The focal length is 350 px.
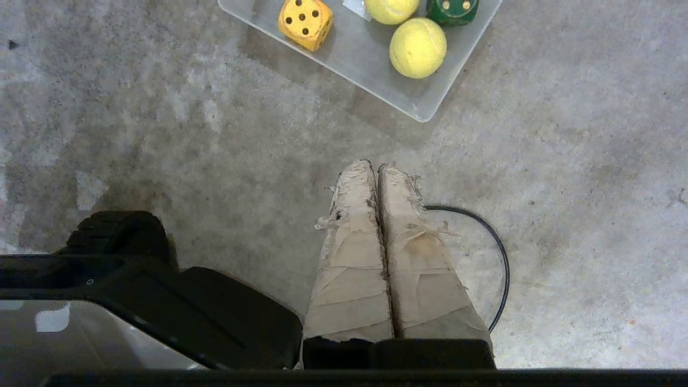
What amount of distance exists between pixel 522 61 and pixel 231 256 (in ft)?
1.57

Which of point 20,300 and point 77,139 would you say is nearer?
point 20,300

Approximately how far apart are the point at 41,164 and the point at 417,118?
537mm

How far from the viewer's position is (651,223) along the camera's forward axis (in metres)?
0.49

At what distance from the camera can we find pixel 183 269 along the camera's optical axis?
1.744 ft

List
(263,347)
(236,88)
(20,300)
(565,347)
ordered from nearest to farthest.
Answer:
(20,300) < (263,347) < (236,88) < (565,347)

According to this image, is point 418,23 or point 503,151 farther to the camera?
point 503,151

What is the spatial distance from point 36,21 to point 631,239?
86.2cm

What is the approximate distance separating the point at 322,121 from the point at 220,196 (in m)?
0.18

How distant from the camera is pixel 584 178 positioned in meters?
0.47

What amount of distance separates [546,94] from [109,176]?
23.96 inches

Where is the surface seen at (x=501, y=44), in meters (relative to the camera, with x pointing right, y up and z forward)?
(0.192, 0.186, 0.424)

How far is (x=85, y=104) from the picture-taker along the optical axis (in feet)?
1.54

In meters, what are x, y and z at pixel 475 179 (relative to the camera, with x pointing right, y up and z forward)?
(0.178, 0.021, 0.472)

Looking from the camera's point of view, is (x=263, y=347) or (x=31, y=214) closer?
(x=263, y=347)

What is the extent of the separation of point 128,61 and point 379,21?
0.33m

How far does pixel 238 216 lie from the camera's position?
0.50m

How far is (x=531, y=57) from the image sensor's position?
1.403 ft

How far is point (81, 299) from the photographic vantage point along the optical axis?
268mm

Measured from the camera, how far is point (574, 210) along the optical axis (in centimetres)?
48.0

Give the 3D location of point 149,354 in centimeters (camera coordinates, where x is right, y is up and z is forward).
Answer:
(-16.0, -13.0, 28.0)

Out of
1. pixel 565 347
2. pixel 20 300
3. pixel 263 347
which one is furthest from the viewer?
pixel 565 347

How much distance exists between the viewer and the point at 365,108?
1.492 feet
